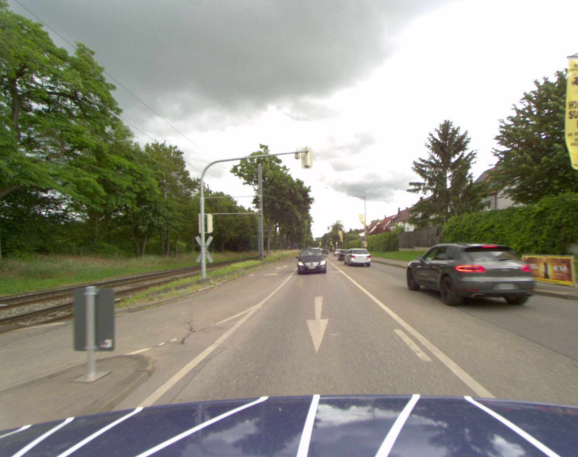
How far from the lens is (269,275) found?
19.0 m

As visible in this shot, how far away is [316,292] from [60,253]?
2245 cm

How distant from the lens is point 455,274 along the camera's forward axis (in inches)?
264

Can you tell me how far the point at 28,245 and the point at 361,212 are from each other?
45.4 meters

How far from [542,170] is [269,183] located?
29.9m

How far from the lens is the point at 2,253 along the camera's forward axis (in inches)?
773

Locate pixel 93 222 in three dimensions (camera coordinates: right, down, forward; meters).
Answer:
(-16.11, -0.37, 26.54)

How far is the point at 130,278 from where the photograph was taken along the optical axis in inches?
871

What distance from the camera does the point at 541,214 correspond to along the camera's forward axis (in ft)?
45.1

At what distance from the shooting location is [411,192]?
32.8 metres

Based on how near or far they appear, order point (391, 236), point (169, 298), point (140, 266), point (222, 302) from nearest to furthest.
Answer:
1. point (222, 302)
2. point (169, 298)
3. point (140, 266)
4. point (391, 236)

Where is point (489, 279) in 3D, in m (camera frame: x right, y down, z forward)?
(3.89, 0.97, 5.28)

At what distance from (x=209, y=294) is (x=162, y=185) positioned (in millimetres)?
25685

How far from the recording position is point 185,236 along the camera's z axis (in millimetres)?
48092

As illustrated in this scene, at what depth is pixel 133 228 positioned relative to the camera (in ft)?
112

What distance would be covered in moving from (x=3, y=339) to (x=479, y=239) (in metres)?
22.2

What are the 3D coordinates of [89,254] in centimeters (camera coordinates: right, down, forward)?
(-1650, 231, 2639)

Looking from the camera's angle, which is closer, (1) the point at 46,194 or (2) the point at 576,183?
(2) the point at 576,183

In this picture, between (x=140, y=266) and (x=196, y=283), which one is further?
(x=140, y=266)

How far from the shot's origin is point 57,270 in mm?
18574

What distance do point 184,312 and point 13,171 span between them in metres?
14.6

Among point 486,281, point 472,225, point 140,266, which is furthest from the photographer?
point 140,266

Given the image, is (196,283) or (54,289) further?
(54,289)
